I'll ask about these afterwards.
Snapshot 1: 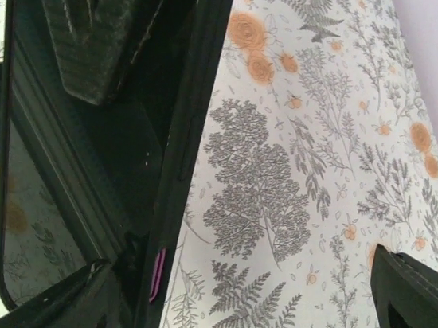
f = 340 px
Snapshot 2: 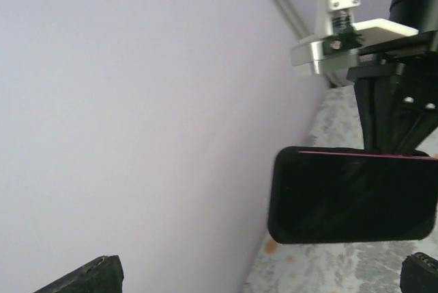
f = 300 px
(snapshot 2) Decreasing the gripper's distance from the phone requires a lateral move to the right.
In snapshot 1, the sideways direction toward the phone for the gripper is left.
